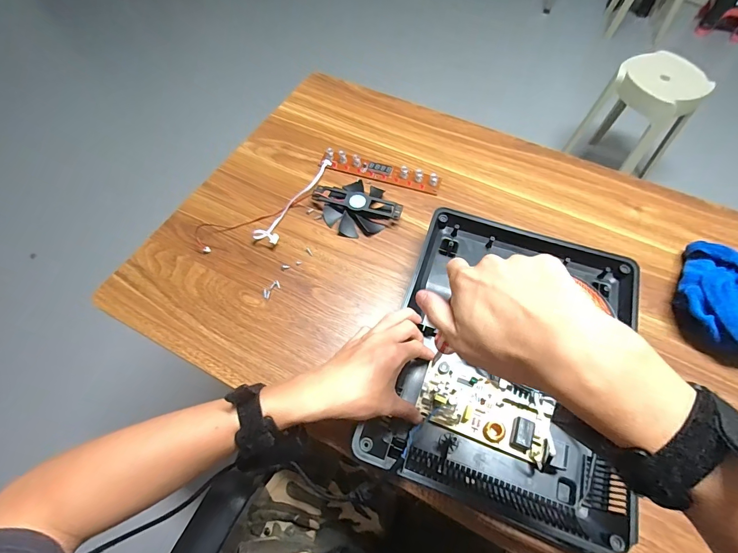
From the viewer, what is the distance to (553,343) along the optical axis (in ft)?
0.714

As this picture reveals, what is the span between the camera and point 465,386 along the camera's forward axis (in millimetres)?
445

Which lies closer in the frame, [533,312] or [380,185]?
[533,312]

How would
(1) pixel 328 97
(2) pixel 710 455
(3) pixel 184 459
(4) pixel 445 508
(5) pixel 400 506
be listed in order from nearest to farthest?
1. (2) pixel 710 455
2. (3) pixel 184 459
3. (4) pixel 445 508
4. (5) pixel 400 506
5. (1) pixel 328 97

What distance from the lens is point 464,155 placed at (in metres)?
0.673

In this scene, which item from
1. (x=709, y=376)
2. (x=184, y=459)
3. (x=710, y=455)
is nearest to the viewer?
(x=710, y=455)

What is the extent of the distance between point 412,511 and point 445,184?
53.0cm

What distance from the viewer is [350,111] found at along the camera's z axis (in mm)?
730

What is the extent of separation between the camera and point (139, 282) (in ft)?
1.788

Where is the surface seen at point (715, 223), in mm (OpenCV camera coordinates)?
(546, -83, 597)

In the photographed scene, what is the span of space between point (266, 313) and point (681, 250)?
2.025 feet

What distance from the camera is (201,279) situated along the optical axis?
21.40 inches

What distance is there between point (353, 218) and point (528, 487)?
40.8 cm

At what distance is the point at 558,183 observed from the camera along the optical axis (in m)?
0.644

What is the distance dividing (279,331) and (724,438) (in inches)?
17.17

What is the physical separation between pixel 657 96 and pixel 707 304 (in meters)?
1.113

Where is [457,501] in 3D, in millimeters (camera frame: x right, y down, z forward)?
(95, 242, 407)

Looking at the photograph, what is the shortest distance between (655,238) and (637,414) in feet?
1.699

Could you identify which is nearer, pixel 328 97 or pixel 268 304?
pixel 268 304

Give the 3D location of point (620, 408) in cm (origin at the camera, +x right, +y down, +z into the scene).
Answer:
(13.0, 6.9, 19.6)

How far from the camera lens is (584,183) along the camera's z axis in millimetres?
643

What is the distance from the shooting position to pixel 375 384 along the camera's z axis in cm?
37.8

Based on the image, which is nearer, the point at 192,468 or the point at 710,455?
the point at 710,455
